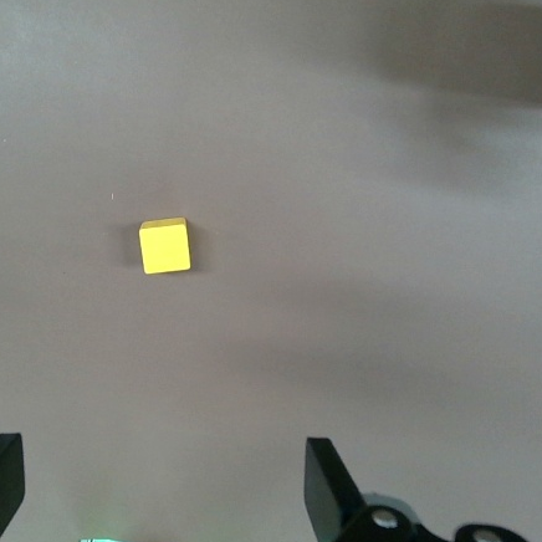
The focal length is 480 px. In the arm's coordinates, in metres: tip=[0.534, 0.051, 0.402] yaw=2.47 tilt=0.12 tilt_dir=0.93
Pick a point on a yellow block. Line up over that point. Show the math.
Yellow block: pixel (163, 238)
Going straight down, the gripper lands at: (185, 251)
Offset right in the picture: about -0.022 m
Offset up in the picture: about 0.015 m
Picture right, in the arm's axes = (cos(yaw), sin(yaw)) = (cos(2.47), sin(2.47)) = (-0.783, 0.622)
Picture up, in the arm's axes = (-sin(yaw), cos(yaw)) = (-0.622, -0.783)
Move = offset right * picture right + offset up * picture up = -0.022 * (-0.783, 0.622) + 0.015 * (-0.622, -0.783) = (0.008, -0.025) m
Target = tip + move = (0.534, 0.051) + (0.008, -0.025) = (0.542, 0.026) m
Distance to move = sqrt(0.008^2 + (-0.025)^2) = 0.026 m
Lined up before moving (within 0.02 m)? 0.026 >= 0.02, so no
